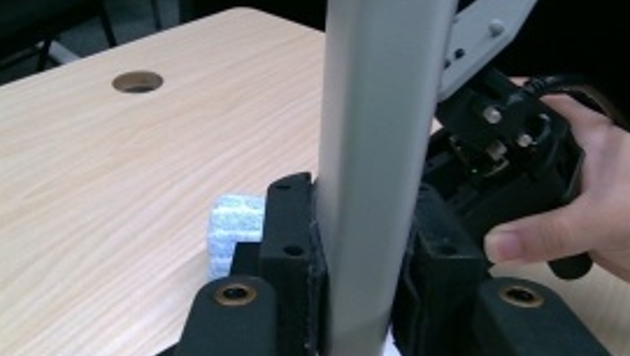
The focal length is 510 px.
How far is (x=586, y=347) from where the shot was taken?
0.06 meters

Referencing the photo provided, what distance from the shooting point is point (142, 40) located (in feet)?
1.92

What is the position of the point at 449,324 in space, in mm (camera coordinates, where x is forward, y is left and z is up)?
(78, -21, -23)

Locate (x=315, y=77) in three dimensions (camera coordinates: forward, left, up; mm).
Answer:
(542, 0, 106)

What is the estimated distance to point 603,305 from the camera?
319 mm

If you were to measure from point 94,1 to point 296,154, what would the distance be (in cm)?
110.1

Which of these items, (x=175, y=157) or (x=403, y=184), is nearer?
(x=403, y=184)

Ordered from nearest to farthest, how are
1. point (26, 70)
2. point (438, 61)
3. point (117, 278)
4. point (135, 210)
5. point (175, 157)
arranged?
point (438, 61) < point (117, 278) < point (135, 210) < point (175, 157) < point (26, 70)

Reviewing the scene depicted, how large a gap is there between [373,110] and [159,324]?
0.25 m

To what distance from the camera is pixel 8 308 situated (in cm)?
27.7

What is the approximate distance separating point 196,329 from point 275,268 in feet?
0.06

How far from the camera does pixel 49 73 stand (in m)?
0.51

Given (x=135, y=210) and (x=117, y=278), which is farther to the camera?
(x=135, y=210)

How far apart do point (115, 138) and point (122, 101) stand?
0.212ft

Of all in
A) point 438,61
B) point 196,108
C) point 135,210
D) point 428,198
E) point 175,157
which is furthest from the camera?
point 196,108

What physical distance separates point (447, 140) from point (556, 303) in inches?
8.42

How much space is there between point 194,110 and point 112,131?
0.08 metres

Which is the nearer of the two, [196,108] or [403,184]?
[403,184]

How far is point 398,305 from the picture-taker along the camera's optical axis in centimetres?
8.7

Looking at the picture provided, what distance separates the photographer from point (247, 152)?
0.42m

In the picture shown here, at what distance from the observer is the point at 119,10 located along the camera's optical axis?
2.33 metres

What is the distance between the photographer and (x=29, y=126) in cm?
42.5

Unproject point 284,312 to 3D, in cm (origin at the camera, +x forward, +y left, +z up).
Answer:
(8.0, 0.5, -2.1)
